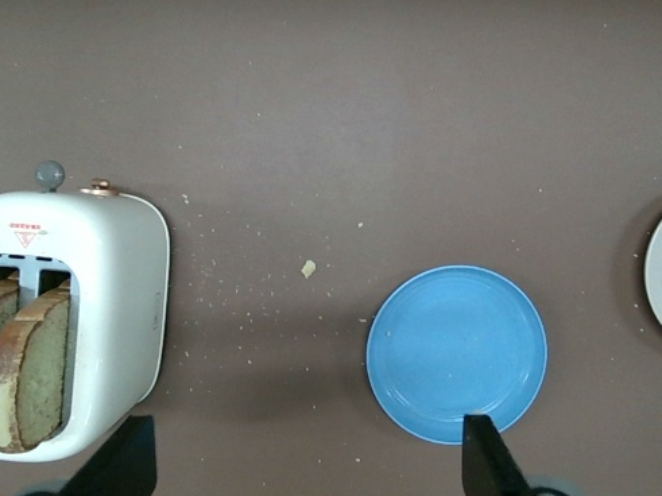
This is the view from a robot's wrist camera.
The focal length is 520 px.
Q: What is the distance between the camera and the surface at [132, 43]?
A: 56.7 cm
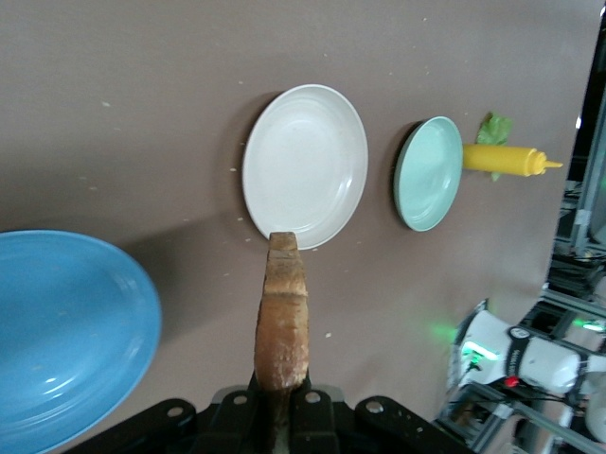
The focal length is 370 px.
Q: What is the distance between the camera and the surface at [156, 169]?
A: 34.6 cm
